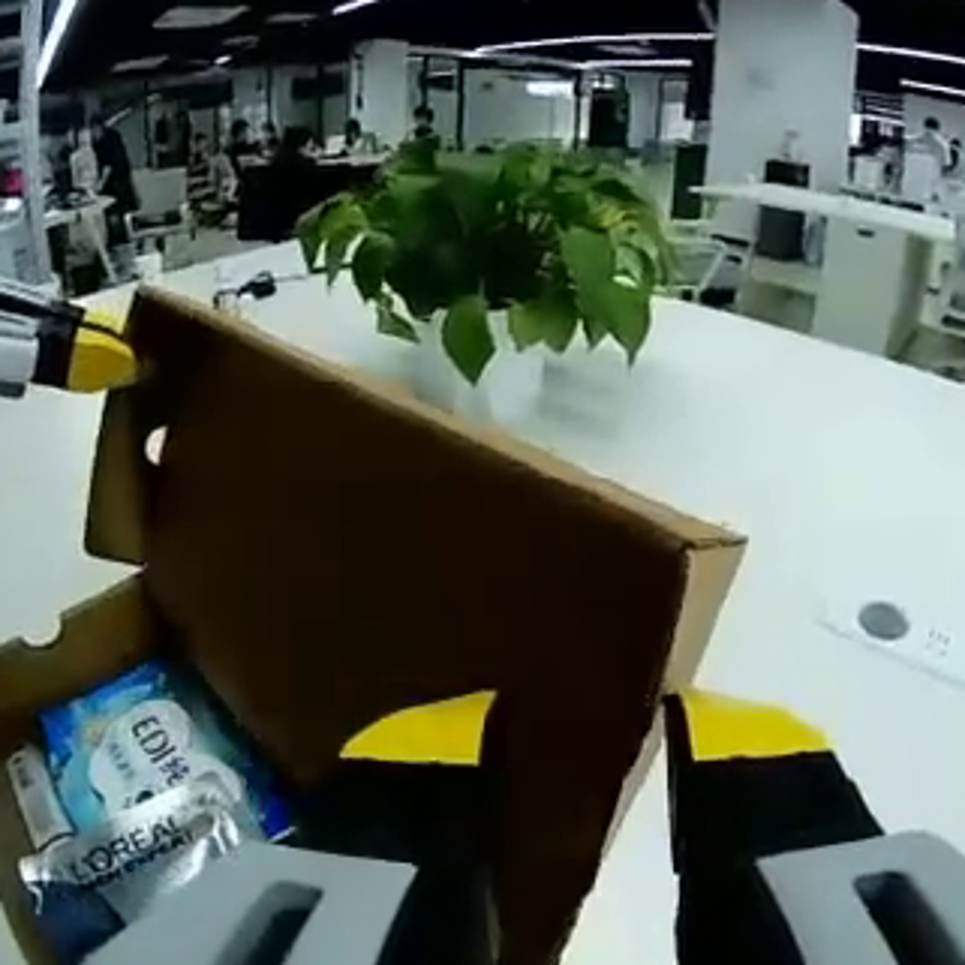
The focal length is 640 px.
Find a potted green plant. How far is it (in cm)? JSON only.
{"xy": [527, 248], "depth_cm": 55.4}
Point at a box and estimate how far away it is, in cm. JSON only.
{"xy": [353, 551], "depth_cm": 17.5}
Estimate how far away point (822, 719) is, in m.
0.33
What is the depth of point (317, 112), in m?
5.63
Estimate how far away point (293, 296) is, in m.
1.10
